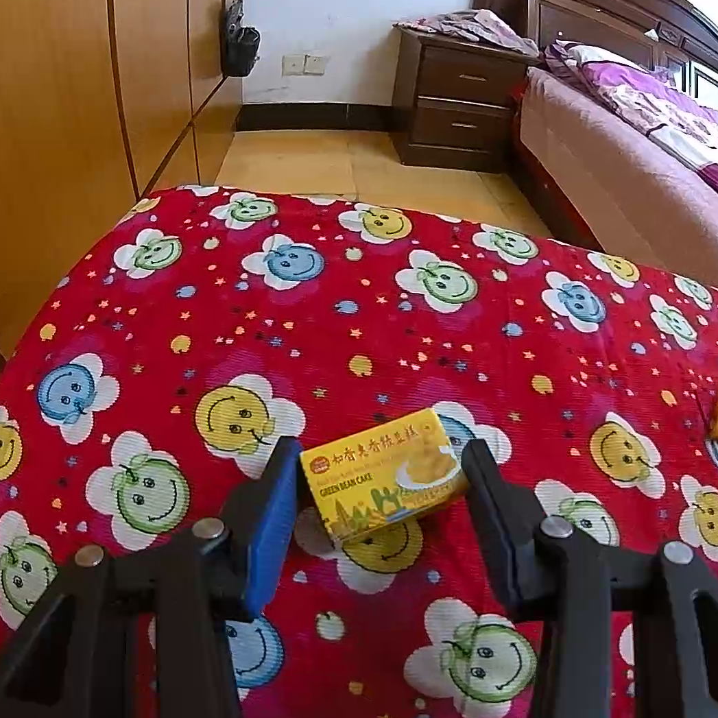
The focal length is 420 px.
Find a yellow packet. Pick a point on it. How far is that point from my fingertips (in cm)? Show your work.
Where the fingertips would meet: at (385, 449), depth ≈ 13.1 cm
Yellow packet: at (381, 475), depth ≈ 10.6 cm
Forward = object depth - fingertip depth = 10.6 - 13.1 = -2.5 cm
Right of the fingertips ≈ -0.1 cm
Down from the fingertips ≈ 0.0 cm
Straight-line distance = √(forward² + right² + down²) = √((-2.5)² + (-0.1)² + 0.0²) = 2.5 cm
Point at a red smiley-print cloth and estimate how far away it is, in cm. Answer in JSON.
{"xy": [339, 317], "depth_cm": 17.5}
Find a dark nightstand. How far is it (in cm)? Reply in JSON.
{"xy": [453, 88], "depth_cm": 127.1}
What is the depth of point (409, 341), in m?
0.17
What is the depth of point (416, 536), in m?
0.12
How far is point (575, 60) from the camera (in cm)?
114.1
